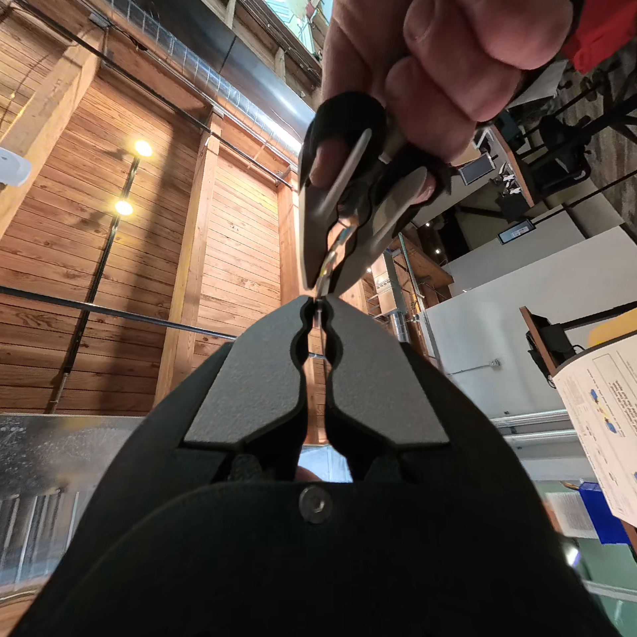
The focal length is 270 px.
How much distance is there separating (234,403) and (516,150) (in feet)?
9.451

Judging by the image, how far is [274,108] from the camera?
3.800 metres

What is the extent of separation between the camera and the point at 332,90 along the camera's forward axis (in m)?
0.149

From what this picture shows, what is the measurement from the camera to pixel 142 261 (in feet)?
8.116

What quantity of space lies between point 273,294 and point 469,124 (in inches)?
134.16

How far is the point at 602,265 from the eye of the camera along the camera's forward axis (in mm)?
3625

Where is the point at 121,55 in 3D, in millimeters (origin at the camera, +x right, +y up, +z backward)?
(-2211, 2956, -3000)

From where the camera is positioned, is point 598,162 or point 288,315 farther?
point 598,162

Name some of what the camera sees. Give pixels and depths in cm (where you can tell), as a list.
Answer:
- blue box (606,517)
- instruction sheet (606,413): 47.1 cm

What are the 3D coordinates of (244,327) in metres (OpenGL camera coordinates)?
(-0.822, -0.101, -2.963)

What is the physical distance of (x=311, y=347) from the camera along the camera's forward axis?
336.7 centimetres

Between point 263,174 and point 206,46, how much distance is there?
1518mm

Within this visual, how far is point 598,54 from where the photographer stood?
6.074ft

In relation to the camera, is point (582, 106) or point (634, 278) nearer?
point (582, 106)

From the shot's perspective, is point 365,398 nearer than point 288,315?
Yes

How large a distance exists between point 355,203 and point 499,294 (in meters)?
5.282

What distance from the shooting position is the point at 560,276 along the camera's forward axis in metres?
3.937

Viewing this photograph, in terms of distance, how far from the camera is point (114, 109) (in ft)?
9.442
